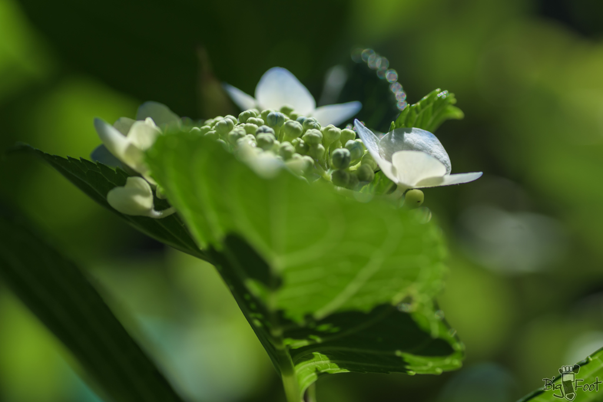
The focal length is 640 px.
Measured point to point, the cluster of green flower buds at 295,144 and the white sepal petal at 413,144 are 2.8cm apart.
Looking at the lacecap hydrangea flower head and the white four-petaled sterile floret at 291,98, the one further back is the white four-petaled sterile floret.
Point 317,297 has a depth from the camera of 12.5cm.
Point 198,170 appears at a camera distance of 11.5cm.
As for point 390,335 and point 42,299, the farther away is point 42,299.
